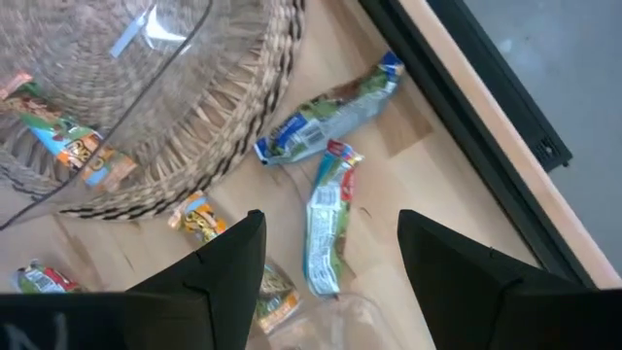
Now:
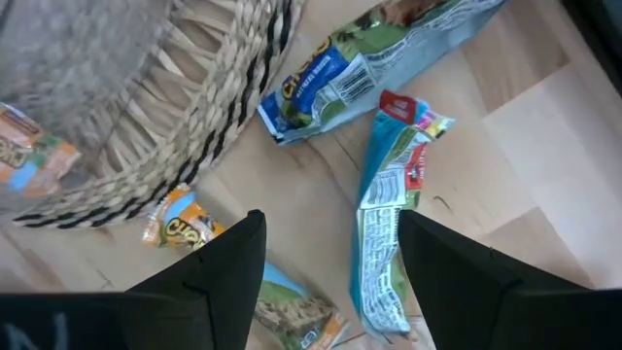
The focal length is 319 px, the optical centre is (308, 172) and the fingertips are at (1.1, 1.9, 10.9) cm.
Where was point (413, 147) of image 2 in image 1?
[343, 171]
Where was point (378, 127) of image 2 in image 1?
[324, 160]
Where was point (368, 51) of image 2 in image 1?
[318, 116]
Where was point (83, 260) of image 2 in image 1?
[115, 246]
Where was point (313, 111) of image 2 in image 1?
[286, 147]
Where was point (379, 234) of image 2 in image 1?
[322, 226]
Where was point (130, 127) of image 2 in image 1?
[170, 152]
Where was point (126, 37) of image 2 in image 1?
[179, 98]
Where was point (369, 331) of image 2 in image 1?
[313, 291]
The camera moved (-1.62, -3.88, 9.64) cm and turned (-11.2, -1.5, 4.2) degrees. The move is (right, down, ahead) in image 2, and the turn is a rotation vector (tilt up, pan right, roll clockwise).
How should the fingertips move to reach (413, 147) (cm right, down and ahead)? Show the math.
Match in image 1: (343, 171)
Lens distortion: small
With the camera's turn undone = (343, 171) rotated by (11.2, 1.5, -4.2) degrees = (350, 105)
Parallax in x = 350 − 413 = -63 px
Pixels from centre = 350 − 308 = 42 px
Depth = (focal length × move right − pixels from centre × move ahead) ÷ parallax = (319 × (-1.62) − 42 × 9.64) ÷ (-63) = (-516.78 − 404.88) ÷ (-63) = -921.66 ÷ (-63) = 14.6 cm
Right of the camera = (x − centre x) × depth ÷ focal length = (413 − 308) × 14.6 ÷ 319 = 4.8 cm
Down from the camera = (y − centre y) × depth ÷ focal length = (147 − 172) × 14.6 ÷ 319 = -1.1 cm
Offset = (right, down, depth) − fingertips = (4.8, -1.1, 14.6) − (1.1, 1.9, 10.9) = (3.7, -3.0, 3.7) cm
If I closed now, would that point be between the fingertips? no
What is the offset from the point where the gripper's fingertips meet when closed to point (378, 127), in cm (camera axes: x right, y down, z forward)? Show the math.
Match in image 1: (324, 160)
Lens distortion: small
With the camera's turn undone = (324, 160) rotated by (11.2, 1.5, -4.2) degrees = (330, 95)
Parallax in x = 330 − 378 = -48 px
Pixels from centre = 330 − 308 = 22 px
Depth = (focal length × move right − pixels from centre × move ahead) ÷ parallax = (319 × (-1.62) − 22 × 9.64) ÷ (-48) = (-516.78 − 212.08) ÷ (-48) = -728.86 ÷ (-48) = 15.2 cm
Right of the camera = (x − centre x) × depth ÷ focal length = (378 − 308) × 15.2 ÷ 319 = 3.3 cm
Down from the camera = (y − centre y) × depth ÷ focal length = (127 − 172) × 15.2 ÷ 319 = -2.1 cm
Offset = (right, down, depth) − fingertips = (3.3, -2.1, 15.2) − (1.1, 1.9, 10.9) = (2.2, -4.0, 4.3) cm
If I closed now, would that point be between the fingertips? no
